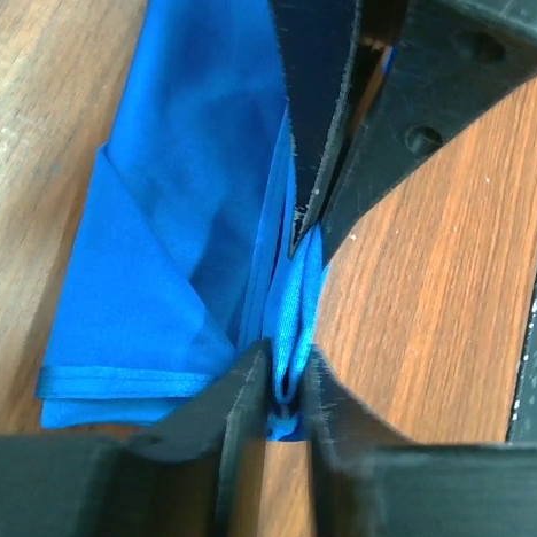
Give the lateral move that would center the gripper on the bright blue satin cloth napkin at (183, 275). Give it in m. Reply in plain English.
Answer:
Roughly 0.037 m to the left for the bright blue satin cloth napkin.
How far ahead of the fingertips is the bright blue satin cloth napkin, measured along the gripper's pointing direction (m)? Tell me briefly.
Answer:
Around 0.026 m forward.
